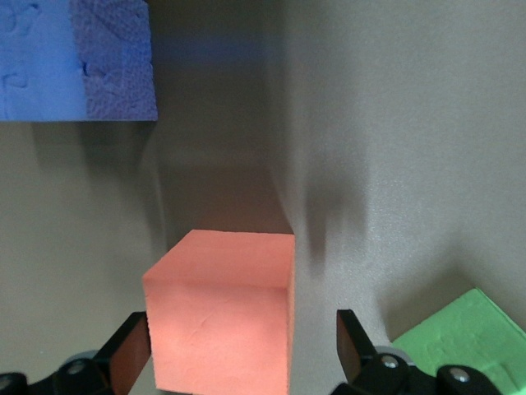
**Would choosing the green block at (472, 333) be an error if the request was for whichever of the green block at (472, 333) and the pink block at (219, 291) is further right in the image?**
no

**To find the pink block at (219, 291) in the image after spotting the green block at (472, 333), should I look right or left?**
left

